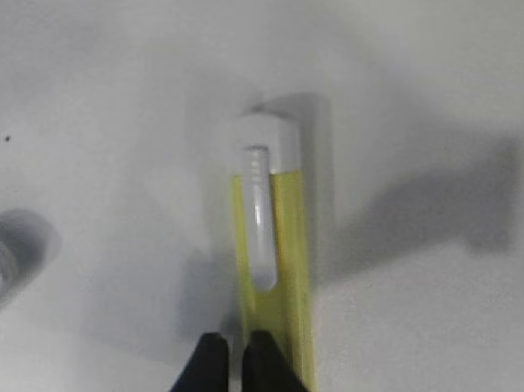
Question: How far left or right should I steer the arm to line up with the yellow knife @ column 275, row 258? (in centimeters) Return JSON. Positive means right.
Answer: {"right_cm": 1.0}

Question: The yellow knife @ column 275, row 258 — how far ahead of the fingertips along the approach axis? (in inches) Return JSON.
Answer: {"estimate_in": 0.3}

